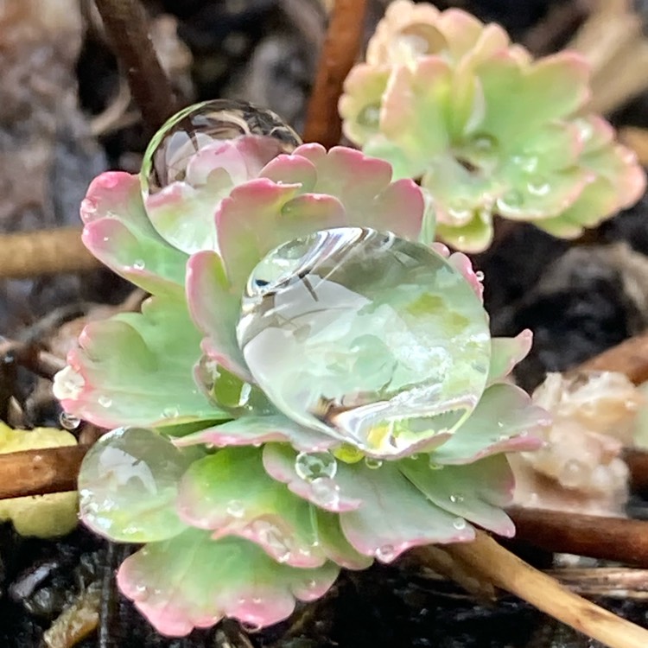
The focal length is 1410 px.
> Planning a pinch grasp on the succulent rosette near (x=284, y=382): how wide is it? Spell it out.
fifteen millimetres
